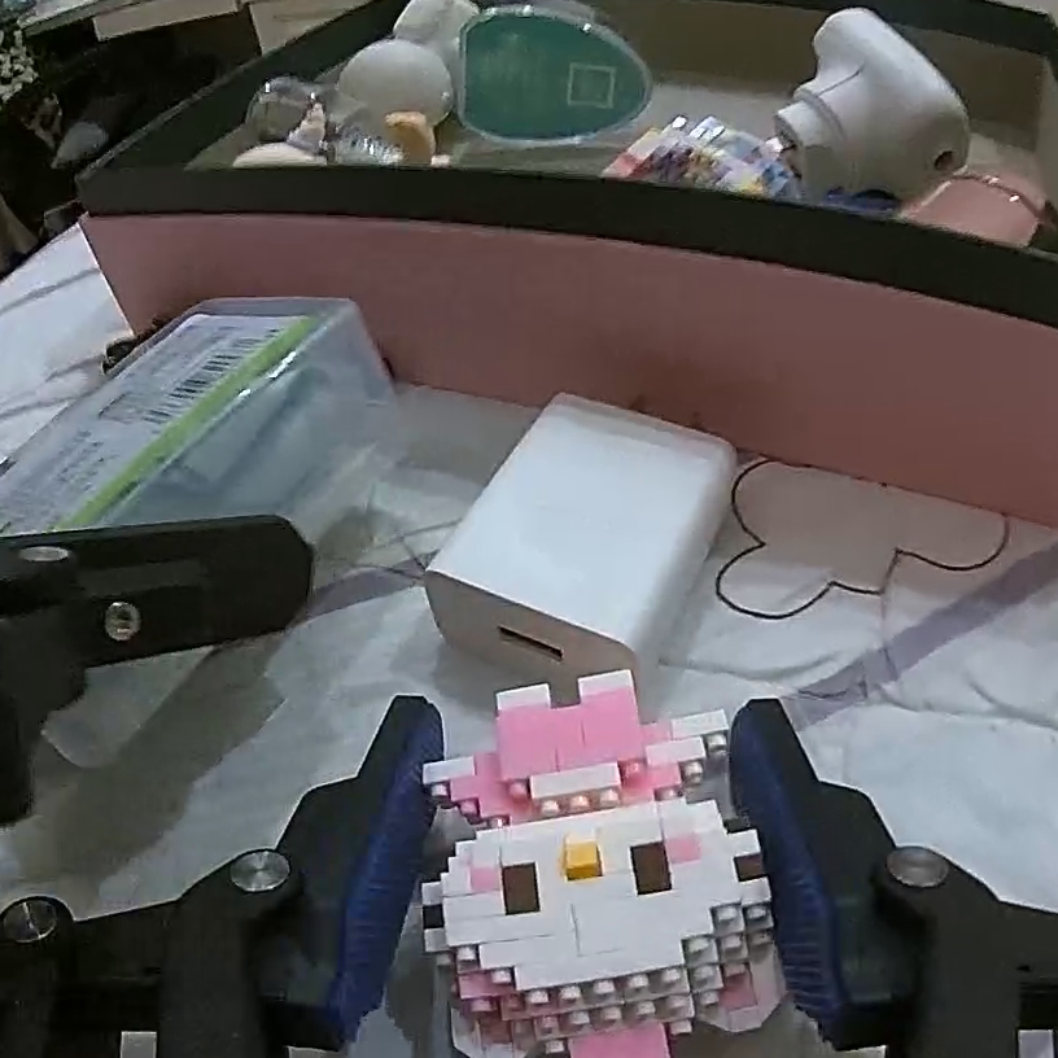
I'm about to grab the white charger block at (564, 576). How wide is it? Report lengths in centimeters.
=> 3.9 cm or so.
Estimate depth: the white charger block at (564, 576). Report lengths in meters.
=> Roughly 0.127 m.
